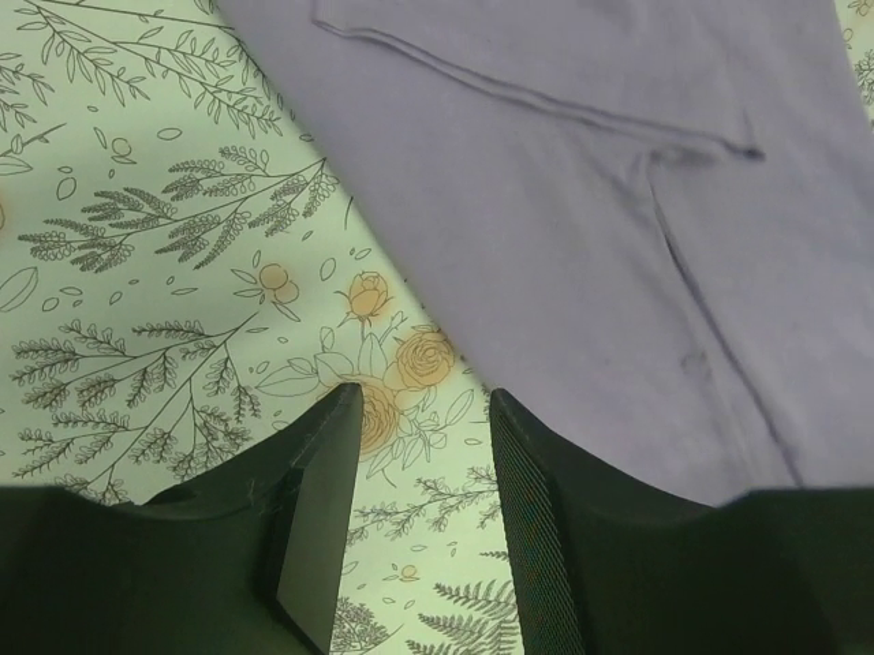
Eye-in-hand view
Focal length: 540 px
(1) How far does the arm still need to advance before the fingertips are even with the lavender fabric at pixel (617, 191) (cm)?
Solution: 12.0 cm
(2) Does the lavender fabric lie on the left-hand or right-hand side of the gripper?
Solution: right
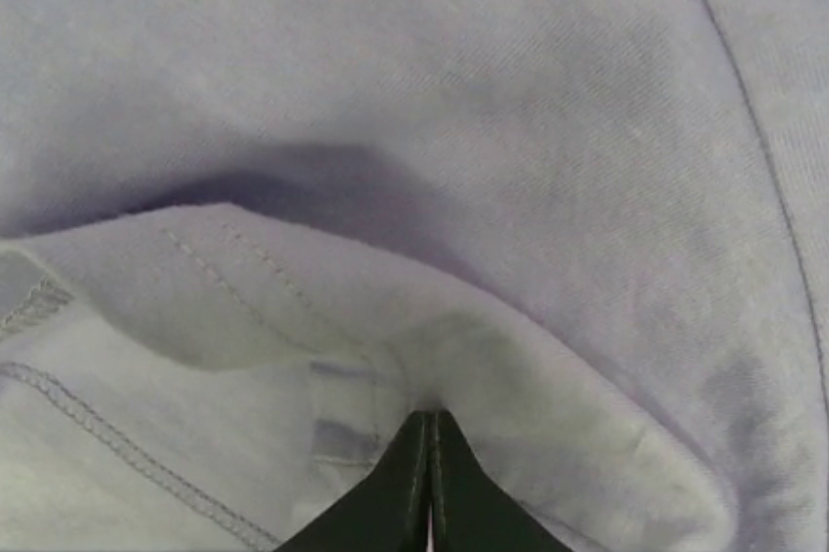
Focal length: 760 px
(3) How far does the arm still need to advance before the fingertips are even with the fabric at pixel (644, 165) (cm)?
Solution: 1.9 cm
(4) Does the fabric lie on the left-hand or right-hand side of the gripper?
Solution: right
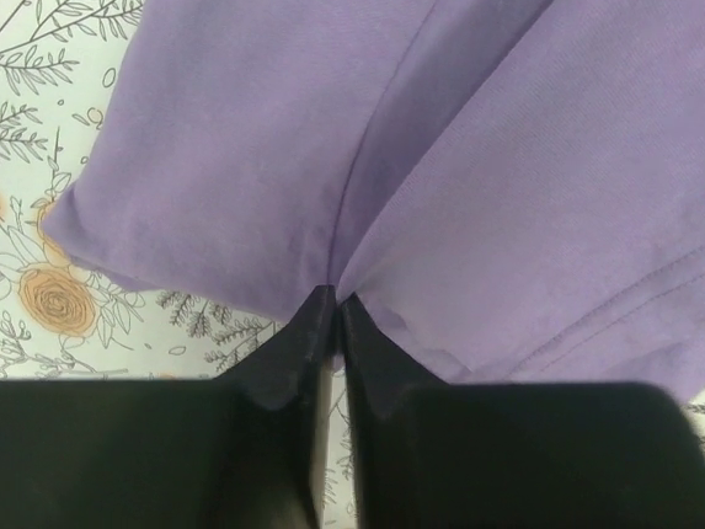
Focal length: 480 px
(5) How far does the arm still need to advance before the fingertips are even with the lavender fabric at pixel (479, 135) (cm)?
Solution: 3.1 cm
(6) Does the lavender fabric lie on the left-hand or right-hand side of the gripper?
Solution: right
